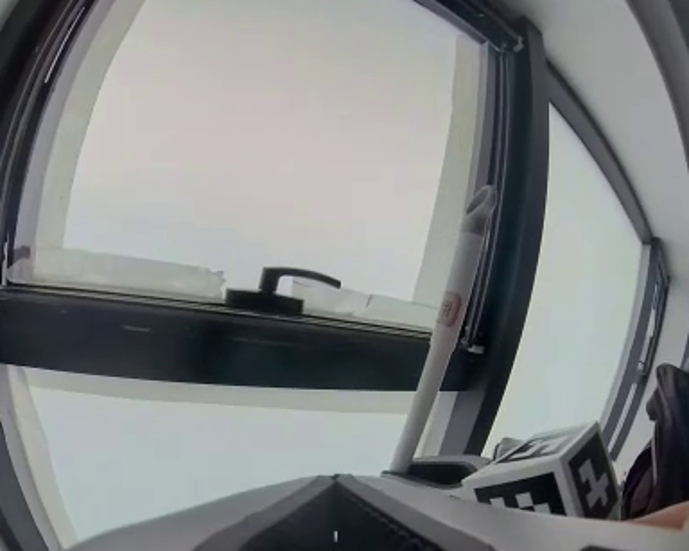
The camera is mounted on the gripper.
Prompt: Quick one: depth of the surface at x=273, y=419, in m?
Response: Somewhere near 0.408 m.

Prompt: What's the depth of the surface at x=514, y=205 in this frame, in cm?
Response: I'd say 50.3 cm.

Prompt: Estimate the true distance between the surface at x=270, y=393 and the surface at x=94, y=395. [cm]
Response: Roughly 28.5 cm in a straight line.

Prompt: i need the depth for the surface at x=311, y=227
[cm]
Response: About 44.6 cm.

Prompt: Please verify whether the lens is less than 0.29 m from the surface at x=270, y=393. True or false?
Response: false

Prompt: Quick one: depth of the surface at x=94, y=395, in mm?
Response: I'd estimate 287 mm.

